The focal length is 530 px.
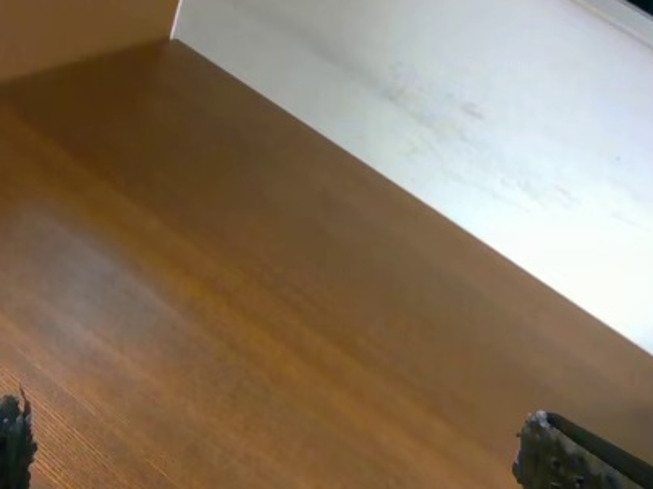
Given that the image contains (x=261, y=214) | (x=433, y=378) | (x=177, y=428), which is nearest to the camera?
(x=177, y=428)

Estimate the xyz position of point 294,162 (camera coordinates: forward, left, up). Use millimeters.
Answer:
(812, 51, 126)

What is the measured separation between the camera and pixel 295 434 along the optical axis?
0.472 metres

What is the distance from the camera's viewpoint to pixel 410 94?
84.6 centimetres

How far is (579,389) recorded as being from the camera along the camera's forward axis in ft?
2.427

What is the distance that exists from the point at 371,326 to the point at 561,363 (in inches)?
12.51

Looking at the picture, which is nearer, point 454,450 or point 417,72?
point 454,450

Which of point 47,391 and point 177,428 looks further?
point 177,428

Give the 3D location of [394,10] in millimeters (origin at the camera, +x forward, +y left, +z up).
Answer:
(796, -100, 349)

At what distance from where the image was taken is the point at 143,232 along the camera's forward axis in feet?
1.830

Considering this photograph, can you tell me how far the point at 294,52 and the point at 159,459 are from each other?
0.685 m

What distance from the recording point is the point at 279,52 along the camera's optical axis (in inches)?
34.76

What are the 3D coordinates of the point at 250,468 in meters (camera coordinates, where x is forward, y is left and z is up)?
(0.428, 0.063, -0.185)

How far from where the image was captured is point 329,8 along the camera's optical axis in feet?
2.704

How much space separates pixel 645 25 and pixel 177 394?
731 millimetres

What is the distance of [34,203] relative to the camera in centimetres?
51.3

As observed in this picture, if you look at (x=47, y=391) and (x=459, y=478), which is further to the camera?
(x=459, y=478)

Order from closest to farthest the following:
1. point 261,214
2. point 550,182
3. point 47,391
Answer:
1. point 47,391
2. point 261,214
3. point 550,182

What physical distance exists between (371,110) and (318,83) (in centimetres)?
10.1

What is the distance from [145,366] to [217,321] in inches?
3.70

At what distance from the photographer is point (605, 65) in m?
0.744

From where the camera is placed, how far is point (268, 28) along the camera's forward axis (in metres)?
0.870

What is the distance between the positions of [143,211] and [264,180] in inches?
8.06
